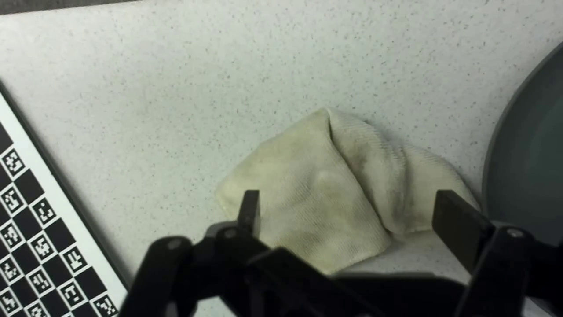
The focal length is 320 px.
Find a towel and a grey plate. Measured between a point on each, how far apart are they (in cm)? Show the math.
Towel: pixel (349, 185), depth: about 25.1 cm
Grey plate: pixel (522, 174), depth: about 24.5 cm
Gap in the image plane: about 13.1 cm
Depth gap = 25.1 - 24.5 = 0.6 cm
Total distance = sqrt(gap in the image plane^2 + depth gap^2) = sqrt(13.1^2 + 0.6^2) = 13.1 cm
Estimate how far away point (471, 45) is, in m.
0.240
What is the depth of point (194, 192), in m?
0.320
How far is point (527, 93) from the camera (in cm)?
22.1
